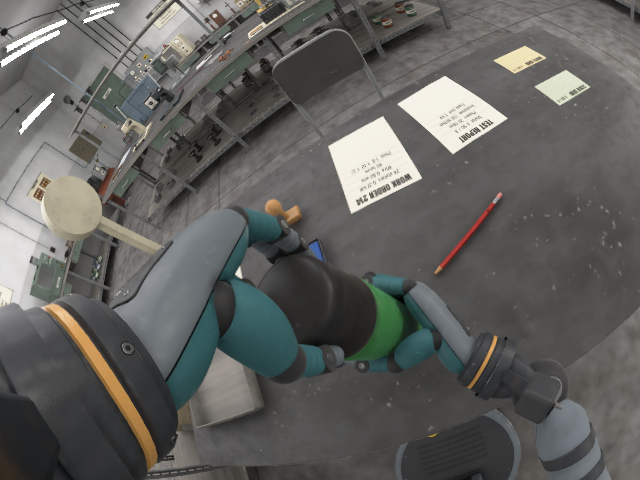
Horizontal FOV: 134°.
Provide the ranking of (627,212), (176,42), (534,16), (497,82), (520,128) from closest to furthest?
1. (627,212)
2. (520,128)
3. (497,82)
4. (534,16)
5. (176,42)

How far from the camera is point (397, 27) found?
179.9 cm

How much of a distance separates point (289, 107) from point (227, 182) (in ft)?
3.040

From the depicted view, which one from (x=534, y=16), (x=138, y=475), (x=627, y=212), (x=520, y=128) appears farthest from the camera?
(x=534, y=16)

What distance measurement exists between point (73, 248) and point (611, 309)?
15.516ft

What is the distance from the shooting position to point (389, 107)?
57.6 centimetres

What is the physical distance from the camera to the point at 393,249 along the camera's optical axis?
438mm

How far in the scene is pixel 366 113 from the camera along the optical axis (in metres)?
0.606

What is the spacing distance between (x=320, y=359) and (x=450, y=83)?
0.643m

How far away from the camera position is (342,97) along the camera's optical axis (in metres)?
2.037

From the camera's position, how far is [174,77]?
2.391m

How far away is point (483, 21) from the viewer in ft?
5.254

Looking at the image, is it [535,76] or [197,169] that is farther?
[197,169]

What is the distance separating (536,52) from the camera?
410 mm

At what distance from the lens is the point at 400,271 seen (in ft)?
1.366

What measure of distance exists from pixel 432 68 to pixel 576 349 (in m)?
2.101

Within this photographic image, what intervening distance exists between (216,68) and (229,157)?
1.004 m

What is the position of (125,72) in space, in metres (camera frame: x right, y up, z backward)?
(-3.955, 3.406, -3.820)

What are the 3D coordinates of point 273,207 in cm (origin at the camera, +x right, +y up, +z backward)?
(-9.1, 6.3, -52.4)

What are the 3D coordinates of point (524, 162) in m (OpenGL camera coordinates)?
(0.350, 0.133, -0.364)

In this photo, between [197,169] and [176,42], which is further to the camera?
[176,42]

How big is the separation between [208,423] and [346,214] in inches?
21.44

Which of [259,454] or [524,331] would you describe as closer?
[524,331]
